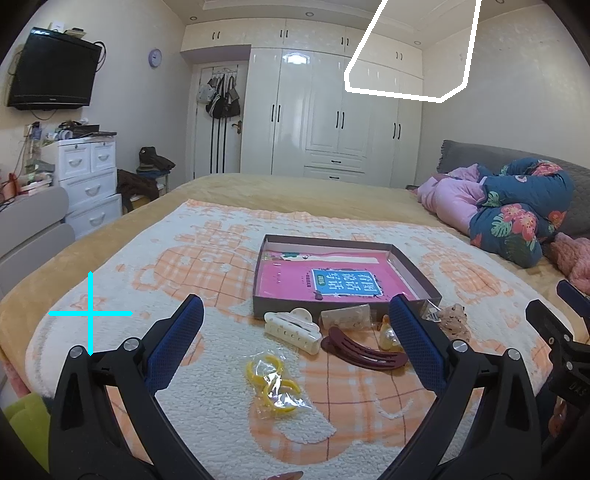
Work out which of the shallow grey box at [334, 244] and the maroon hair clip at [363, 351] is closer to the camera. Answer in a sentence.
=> Pretty sure it's the maroon hair clip.
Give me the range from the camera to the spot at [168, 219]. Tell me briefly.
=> Estimated at 0.60 metres.
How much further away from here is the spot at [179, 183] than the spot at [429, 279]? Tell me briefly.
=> Estimated 2.61 metres.
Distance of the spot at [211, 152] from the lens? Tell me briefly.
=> Approximately 3.11 metres.
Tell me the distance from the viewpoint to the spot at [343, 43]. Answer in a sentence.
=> That's 2.13 metres.
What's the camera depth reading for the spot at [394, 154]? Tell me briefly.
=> 2.72 metres, roughly.
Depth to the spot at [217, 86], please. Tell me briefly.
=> 2.70 metres or so.
